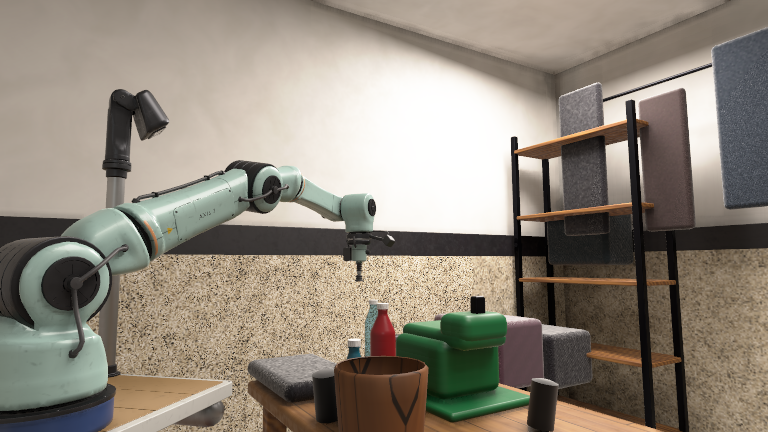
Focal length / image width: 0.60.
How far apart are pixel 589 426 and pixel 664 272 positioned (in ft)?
8.949

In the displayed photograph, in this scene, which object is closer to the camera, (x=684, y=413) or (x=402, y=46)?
(x=684, y=413)

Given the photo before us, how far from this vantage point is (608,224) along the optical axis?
3258 mm

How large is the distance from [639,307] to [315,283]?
2.030 m

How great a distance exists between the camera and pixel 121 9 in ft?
8.480

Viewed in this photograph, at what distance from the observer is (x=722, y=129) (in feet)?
9.016

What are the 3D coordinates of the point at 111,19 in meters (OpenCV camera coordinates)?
(-1.492, -1.076, 2.554)

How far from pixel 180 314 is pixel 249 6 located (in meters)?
1.934

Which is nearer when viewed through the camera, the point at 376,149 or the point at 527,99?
the point at 376,149

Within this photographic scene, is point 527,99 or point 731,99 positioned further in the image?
point 527,99

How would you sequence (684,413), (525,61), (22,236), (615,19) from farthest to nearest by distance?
(525,61)
(615,19)
(684,413)
(22,236)

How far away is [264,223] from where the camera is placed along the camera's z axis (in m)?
2.890

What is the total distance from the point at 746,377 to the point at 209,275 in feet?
11.093

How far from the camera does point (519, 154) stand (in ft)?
12.755

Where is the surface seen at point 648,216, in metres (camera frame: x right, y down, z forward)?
(1.739, 0.003, 3.067)

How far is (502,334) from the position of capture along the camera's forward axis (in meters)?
1.358

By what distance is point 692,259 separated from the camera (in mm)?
3277

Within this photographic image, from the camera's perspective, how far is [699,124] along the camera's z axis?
336.4cm

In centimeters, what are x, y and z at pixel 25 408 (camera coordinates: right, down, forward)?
(-41.6, 22.3, 54.1)

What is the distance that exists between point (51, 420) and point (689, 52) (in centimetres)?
418.4

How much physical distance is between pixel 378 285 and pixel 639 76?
8.869 ft

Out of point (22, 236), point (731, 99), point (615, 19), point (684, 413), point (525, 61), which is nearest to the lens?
point (22, 236)

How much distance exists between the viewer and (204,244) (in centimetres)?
262.1
